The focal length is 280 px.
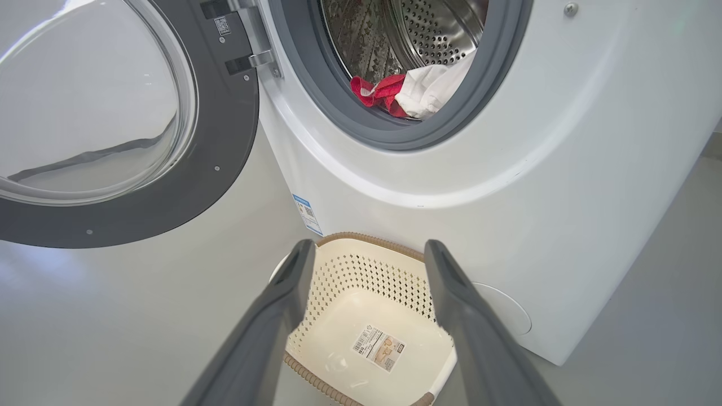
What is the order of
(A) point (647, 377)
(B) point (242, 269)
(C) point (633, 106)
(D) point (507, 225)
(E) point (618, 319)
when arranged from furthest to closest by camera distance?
(B) point (242, 269) > (E) point (618, 319) > (A) point (647, 377) > (D) point (507, 225) > (C) point (633, 106)

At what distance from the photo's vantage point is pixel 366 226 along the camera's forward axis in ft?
1.629

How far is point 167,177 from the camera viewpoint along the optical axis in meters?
0.417

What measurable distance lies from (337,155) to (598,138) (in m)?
0.341

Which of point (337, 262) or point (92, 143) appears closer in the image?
point (92, 143)

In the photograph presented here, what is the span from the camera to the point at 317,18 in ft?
1.311

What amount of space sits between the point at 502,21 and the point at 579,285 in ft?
0.844

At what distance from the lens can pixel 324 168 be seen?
0.477 meters

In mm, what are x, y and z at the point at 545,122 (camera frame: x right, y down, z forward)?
(153, -65, 221)

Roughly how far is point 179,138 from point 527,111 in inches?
17.33

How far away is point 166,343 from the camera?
524 millimetres

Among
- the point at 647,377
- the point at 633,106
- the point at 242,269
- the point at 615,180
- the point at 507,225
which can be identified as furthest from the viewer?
the point at 242,269

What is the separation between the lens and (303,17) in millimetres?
383

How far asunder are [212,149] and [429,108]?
33.1cm

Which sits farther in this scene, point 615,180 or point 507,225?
point 507,225

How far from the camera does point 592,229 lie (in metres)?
0.231

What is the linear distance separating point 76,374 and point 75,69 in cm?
56.0

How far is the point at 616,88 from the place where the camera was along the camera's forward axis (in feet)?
0.563

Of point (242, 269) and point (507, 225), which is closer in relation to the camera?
point (507, 225)

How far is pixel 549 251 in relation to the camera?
0.273m

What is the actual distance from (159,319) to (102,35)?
21.11 inches

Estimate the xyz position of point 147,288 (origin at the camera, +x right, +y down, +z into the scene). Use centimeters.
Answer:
(-51.5, 21.1, 66.2)

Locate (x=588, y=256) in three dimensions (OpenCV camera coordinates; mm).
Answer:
(211, 50, 247)
